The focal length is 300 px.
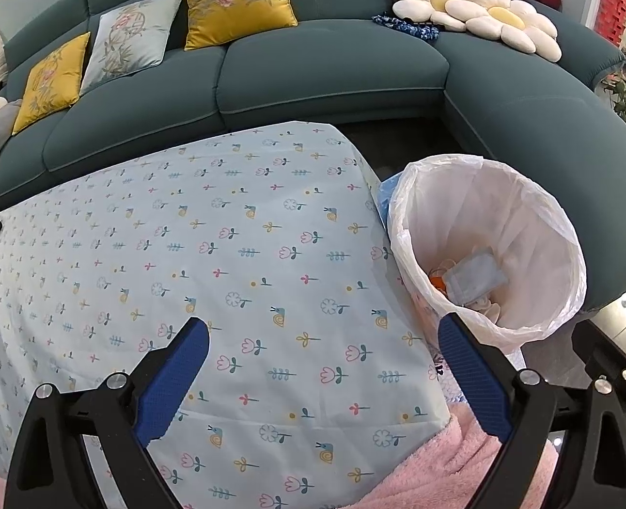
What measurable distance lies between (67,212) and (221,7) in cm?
89.5

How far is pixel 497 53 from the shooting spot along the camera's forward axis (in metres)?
0.68

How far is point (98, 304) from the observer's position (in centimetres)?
29.9

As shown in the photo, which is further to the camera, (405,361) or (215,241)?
(215,241)

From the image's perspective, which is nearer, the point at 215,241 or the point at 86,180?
the point at 215,241

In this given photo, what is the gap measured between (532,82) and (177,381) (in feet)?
3.21

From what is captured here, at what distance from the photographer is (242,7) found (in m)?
0.76

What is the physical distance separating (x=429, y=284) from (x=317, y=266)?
0.12m

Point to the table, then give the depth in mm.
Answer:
[204, 256], 326 mm

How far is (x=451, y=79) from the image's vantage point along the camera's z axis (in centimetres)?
70.2

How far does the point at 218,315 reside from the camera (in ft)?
0.94

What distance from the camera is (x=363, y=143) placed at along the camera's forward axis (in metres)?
1.06

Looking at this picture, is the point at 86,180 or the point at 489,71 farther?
the point at 489,71

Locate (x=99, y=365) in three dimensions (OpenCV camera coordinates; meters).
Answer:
(-0.241, 0.130, 0.257)

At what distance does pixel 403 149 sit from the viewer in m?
1.04

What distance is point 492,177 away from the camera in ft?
1.15

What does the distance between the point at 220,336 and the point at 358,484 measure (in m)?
0.19

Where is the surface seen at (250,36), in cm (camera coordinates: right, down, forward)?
(-23.1, -76.5, 83.3)
